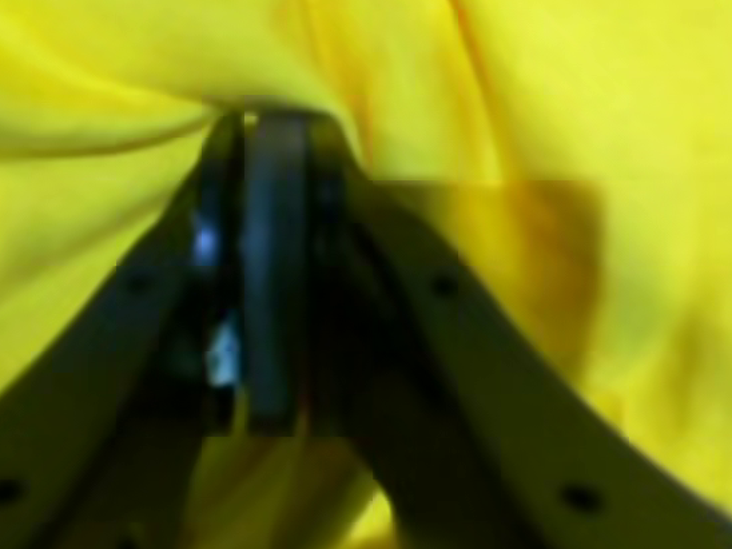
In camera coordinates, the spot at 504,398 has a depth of 6.9 centimeters.
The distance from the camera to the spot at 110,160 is 11.1 centimeters.
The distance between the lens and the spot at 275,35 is 10.9 centimeters.
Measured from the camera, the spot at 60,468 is 5.9 centimeters away.
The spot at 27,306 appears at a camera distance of 11.2 centimeters.
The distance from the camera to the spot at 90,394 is 6.6 centimeters.
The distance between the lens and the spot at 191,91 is 11.0 centimeters.
